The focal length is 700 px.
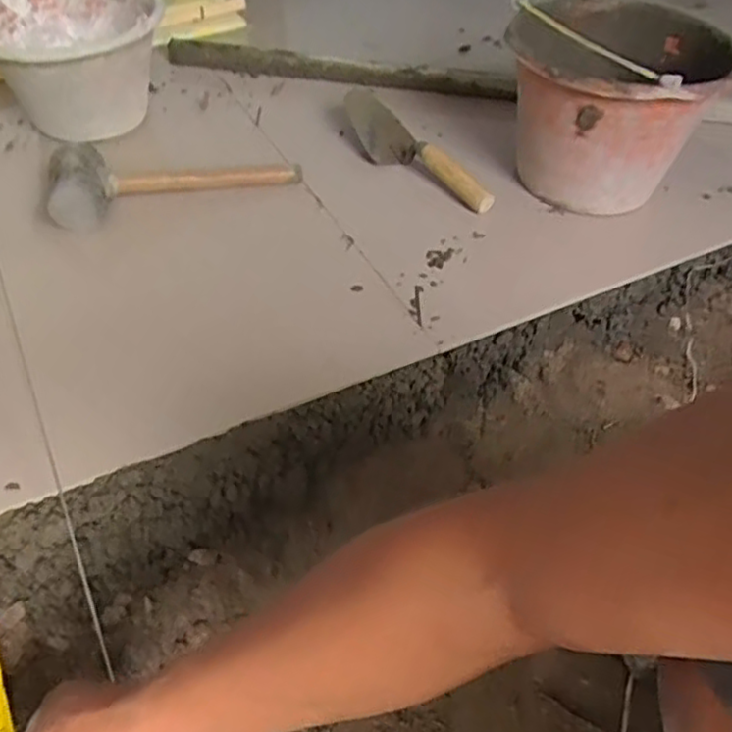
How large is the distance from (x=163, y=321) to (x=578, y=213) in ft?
1.787

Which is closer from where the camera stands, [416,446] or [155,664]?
[155,664]

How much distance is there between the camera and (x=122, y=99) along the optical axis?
2.992 feet

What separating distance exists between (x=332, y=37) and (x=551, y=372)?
962mm

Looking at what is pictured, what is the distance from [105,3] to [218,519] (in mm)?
764

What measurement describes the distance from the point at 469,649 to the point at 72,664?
37.6 cm

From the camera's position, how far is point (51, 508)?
1.960 ft

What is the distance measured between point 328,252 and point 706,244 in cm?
56.3

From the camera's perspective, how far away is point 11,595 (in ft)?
1.882

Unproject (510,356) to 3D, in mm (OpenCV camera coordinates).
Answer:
(162, -10, 778)

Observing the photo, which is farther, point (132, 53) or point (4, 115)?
point (4, 115)

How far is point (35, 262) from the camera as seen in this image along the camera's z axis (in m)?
0.809

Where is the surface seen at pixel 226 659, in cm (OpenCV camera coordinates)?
(-7.4, 15.5, 36.7)

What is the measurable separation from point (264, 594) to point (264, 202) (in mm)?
498

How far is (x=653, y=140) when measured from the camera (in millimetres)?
835

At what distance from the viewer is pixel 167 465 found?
25.09 inches

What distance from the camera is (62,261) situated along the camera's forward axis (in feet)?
2.699

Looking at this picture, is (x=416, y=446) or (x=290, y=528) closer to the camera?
(x=290, y=528)

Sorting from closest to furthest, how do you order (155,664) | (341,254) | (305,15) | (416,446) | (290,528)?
(155,664) → (290,528) → (416,446) → (341,254) → (305,15)

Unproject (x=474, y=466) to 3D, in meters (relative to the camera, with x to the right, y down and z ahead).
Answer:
(0.106, 0.099, 0.684)

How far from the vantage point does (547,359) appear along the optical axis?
0.790 m

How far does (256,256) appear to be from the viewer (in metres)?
0.868

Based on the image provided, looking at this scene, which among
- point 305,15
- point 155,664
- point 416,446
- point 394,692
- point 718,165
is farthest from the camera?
point 305,15
